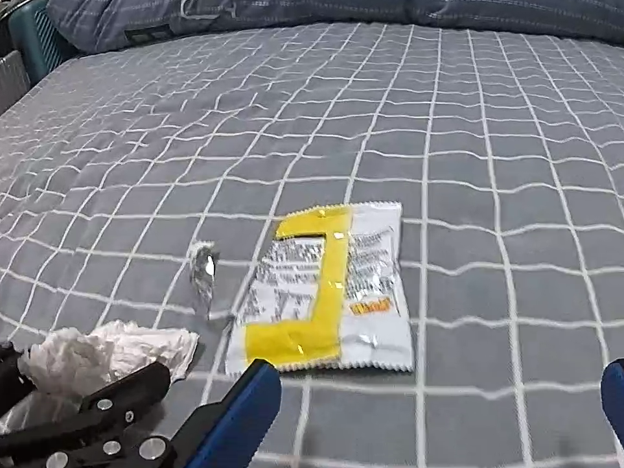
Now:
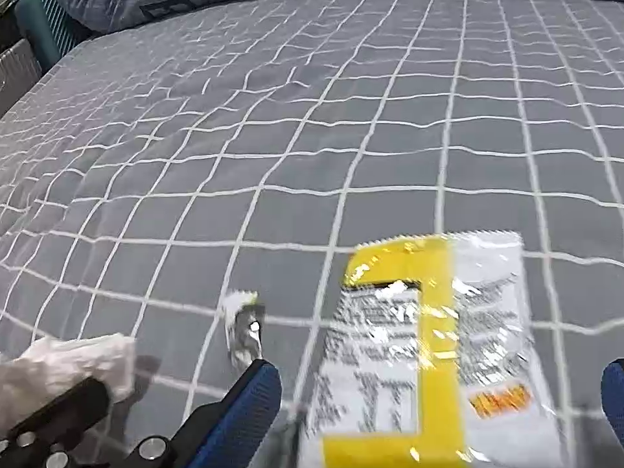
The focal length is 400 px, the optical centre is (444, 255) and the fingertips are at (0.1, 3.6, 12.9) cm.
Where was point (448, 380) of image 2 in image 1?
[337, 295]
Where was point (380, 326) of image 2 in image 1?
[295, 261]
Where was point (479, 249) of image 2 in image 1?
[370, 213]
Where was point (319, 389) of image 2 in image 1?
[249, 297]
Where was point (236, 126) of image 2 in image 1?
[208, 137]
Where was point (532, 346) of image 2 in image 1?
[397, 273]
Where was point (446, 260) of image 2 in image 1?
[346, 221]
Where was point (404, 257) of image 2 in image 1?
[317, 219]
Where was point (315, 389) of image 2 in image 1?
[246, 298]
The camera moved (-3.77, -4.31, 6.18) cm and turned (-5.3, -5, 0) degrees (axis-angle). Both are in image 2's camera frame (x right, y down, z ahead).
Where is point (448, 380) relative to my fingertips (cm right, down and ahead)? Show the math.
In image 1: (337, 295)
Lens distortion: small
Corrected for the turn = (337, 295) rotated by (5.3, 5, 0) degrees = (374, 257)
Disparity in y = 257 - 380 = -123 px
Pixels from centre = 257 - 255 = 2 px
Depth = (focal length · move down - pixels from centre · move ahead) / disparity = (400 · (-4.31) - 2 · 6.18) / (-123) = (-1724 - 12.36) / (-123) = -1736.36 / (-123) = 14.1 cm
Right of the camera ≈ 0.2 cm
Down from the camera ≈ 4.6 cm
Offset = (right, down, depth) - fingertips = (0.2, 4.6, 14.1) - (0.1, 3.6, 12.9) = (0.1, 1.0, 1.2) cm
Between the fingers? maybe
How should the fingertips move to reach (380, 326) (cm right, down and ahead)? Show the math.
In image 1: (295, 261)
Lens distortion: small
Corrected for the turn = (295, 261) rotated by (5.3, 5, 0) degrees = (333, 224)
Disparity in y = 224 - 326 = -102 px
Pixels from centre = 224 - 255 = -31 px
Depth = (focal length · move down - pixels from centre · move ahead) / disparity = (400 · (-4.31) - (-31) · 6.18) / (-102) = (-1724 - (-191.58)) / (-102) = -1532.42 / (-102) = 15.0 cm
Right of the camera = (x - centre x) · depth / focal length = (380 - 444) · 15.0 / 400 = -2.4 cm
Down from the camera = (y - centre y) · depth / focal length = (326 - 255) · 15.0 / 400 = 2.7 cm
Offset = (right, down, depth) - fingertips = (-2.4, 2.7, 15.0) - (0.1, 3.6, 12.9) = (-2.5, -0.9, 2.1) cm
Between the fingers? no
